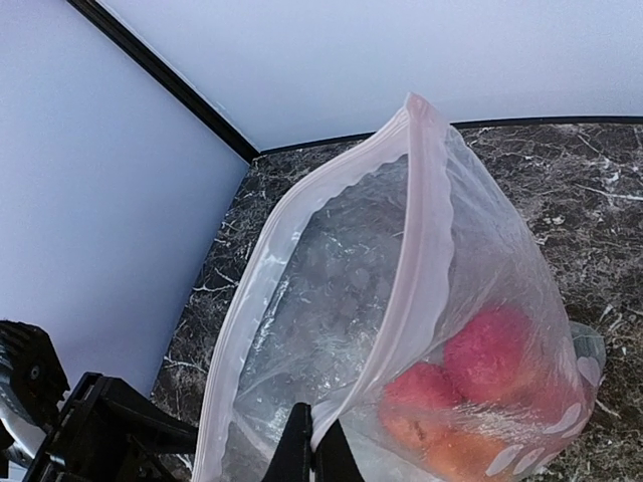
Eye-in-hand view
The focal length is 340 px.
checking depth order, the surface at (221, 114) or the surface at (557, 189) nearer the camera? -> The surface at (557, 189)
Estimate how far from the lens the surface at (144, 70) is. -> 25 in
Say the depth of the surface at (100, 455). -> 6 in
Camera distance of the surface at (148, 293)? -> 26 in
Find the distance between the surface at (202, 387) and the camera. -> 22 in
